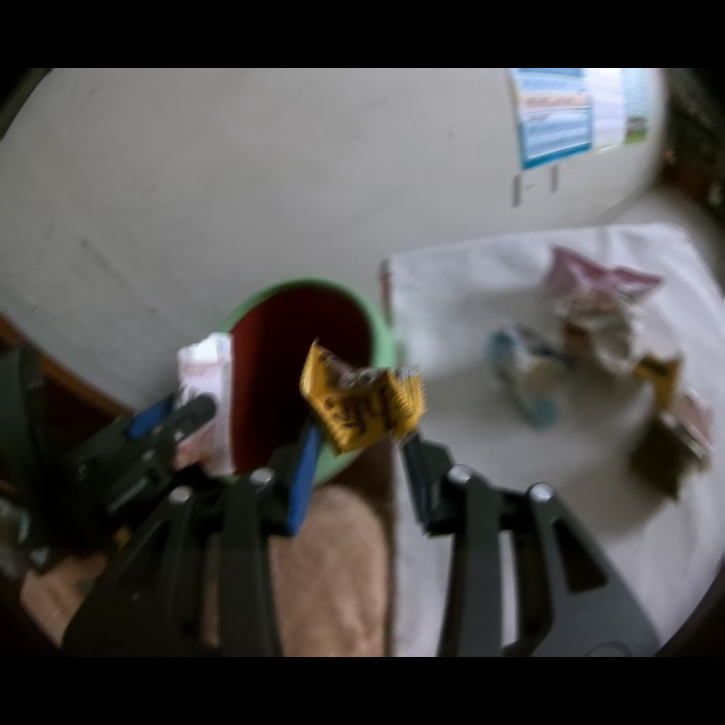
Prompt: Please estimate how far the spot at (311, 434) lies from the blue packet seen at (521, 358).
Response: 0.144 m

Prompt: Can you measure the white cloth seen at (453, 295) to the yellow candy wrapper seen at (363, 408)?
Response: 0.202 m

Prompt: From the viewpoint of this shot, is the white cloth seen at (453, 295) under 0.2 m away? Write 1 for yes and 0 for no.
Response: 0

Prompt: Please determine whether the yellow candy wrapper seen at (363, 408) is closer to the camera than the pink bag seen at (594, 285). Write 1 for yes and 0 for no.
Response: 1

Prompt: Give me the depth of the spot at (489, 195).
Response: 0.475 m

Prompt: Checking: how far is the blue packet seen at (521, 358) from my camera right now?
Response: 0.165 m

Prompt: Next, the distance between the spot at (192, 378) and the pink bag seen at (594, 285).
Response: 0.329 m

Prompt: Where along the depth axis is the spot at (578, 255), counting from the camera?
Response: 0.194 m

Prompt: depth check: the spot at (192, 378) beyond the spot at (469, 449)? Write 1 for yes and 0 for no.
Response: 0

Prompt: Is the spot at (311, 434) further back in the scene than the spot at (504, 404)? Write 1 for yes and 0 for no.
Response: 0

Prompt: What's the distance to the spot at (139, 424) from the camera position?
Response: 0.153 m

